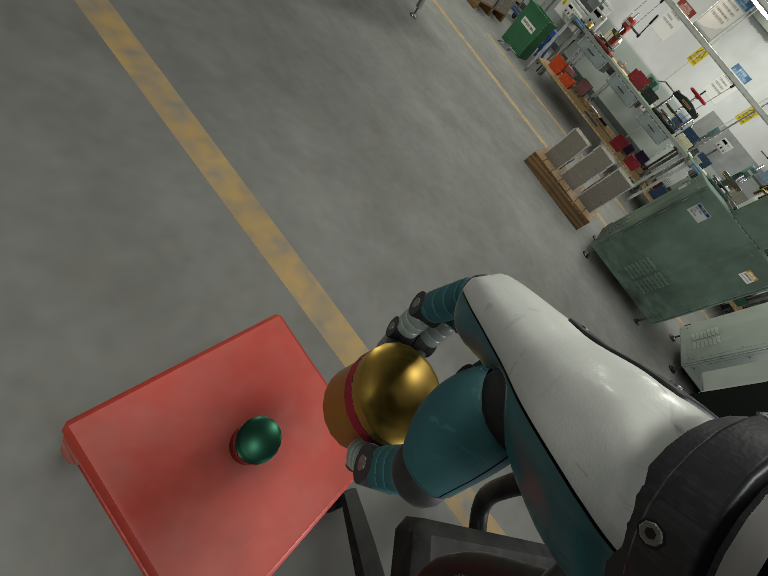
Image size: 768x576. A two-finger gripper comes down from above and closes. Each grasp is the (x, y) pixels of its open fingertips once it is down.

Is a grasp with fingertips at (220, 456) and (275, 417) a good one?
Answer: Yes

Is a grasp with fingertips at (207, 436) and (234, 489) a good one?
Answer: No

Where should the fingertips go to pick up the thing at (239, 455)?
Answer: [[247, 412], [259, 472]]

